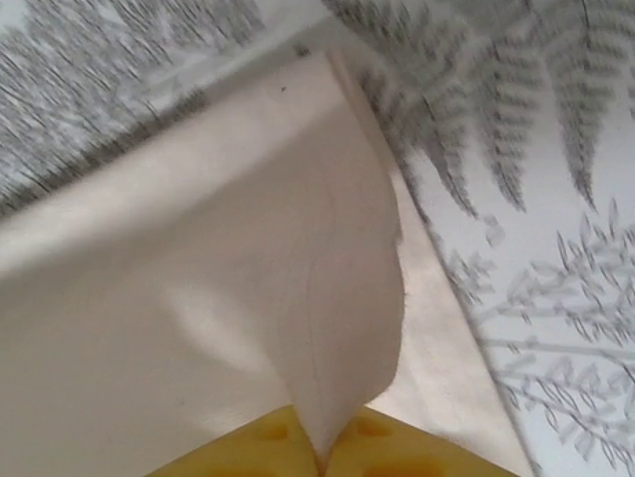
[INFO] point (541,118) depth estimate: 0.143 m
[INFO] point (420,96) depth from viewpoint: 0.148 m
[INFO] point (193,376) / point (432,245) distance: 0.082 m
